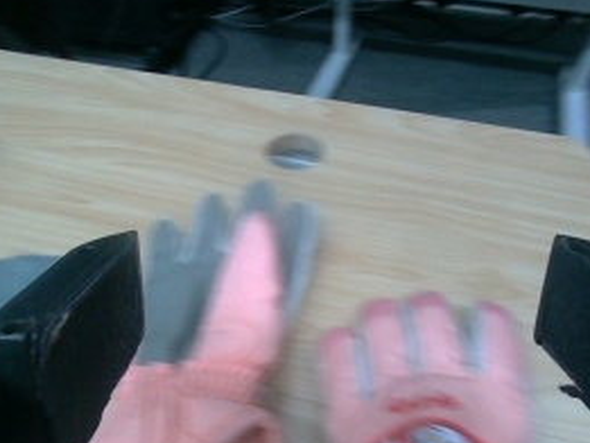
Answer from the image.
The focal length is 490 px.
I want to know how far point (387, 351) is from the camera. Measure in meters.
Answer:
roughly 0.258 meters
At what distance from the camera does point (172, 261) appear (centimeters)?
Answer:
roughly 31.2 centimeters
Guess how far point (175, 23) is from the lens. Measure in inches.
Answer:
roughly 68.4 inches
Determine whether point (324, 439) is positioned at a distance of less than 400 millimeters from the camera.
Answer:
yes
